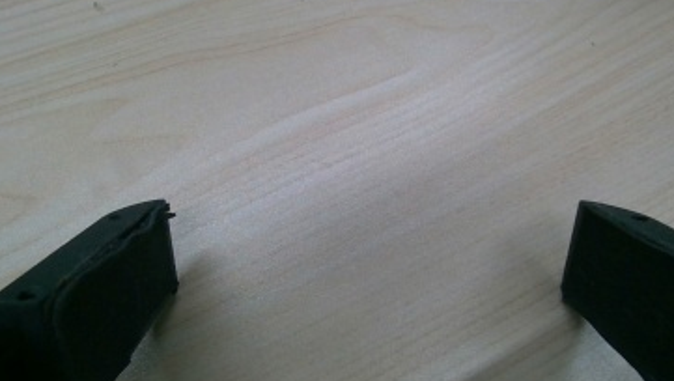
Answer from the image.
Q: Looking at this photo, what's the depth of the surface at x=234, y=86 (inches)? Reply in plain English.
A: Looking through the camera, the surface at x=234, y=86 is about 4.9 inches away.
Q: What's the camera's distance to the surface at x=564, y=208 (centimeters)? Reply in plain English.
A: The surface at x=564, y=208 appears at a camera distance of 10.7 centimeters.
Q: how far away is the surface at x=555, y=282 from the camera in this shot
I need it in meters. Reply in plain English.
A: The range from the camera to the surface at x=555, y=282 is 0.099 meters.
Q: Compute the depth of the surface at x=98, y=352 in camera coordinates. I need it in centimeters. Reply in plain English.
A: From the lens, the surface at x=98, y=352 is about 6.3 centimeters away.
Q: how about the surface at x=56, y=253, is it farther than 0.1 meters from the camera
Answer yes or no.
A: no
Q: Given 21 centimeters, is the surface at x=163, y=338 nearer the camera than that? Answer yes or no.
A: yes
